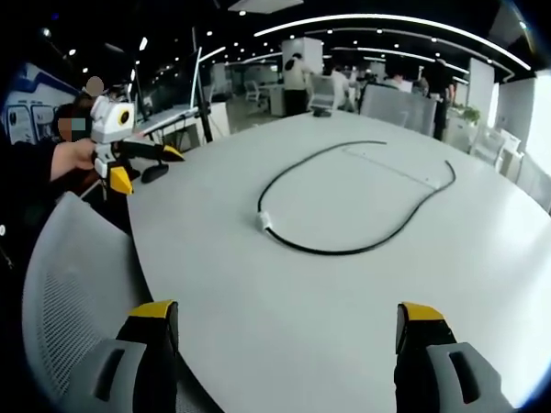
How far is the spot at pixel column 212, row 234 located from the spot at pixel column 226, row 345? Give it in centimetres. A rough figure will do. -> Around 18 cm.
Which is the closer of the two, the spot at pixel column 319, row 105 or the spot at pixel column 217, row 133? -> The spot at pixel column 217, row 133.
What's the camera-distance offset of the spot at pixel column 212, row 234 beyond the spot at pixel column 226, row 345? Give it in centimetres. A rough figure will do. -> Around 14 cm.
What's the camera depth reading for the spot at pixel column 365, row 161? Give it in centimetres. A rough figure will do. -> Around 48 cm.
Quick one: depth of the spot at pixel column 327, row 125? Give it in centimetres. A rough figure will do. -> Around 79 cm.
